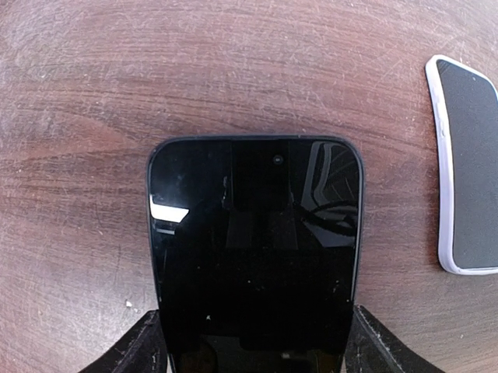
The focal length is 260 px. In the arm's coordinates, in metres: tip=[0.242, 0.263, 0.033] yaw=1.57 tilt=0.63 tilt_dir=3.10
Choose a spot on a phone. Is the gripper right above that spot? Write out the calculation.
Phone: pixel (464, 99)
Spot straight below the gripper: (256, 324)
Offset right in the picture ~ 0.148 m
Offset up in the picture ~ 0.119 m
Picture right, in the arm's axes = (cos(yaw), sin(yaw)) = (cos(1.57), sin(1.57)) = (0.001, 1.000)
Picture up, in the arm's axes = (-sin(yaw), cos(yaw)) = (-1.000, 0.001)
Move = offset right * picture right + offset up * picture up = 0.148 * (0.001, 1.000) + 0.119 * (-1.000, 0.001) = (-0.119, 0.148) m
Target = tip + move = (0.242, 0.263) + (-0.119, 0.148) = (0.123, 0.411) m
Distance to move = sqrt((-0.119)**2 + 0.148**2) = 0.190 m
Lined up (within 0.02 m)? 0.190 >= 0.02, so no
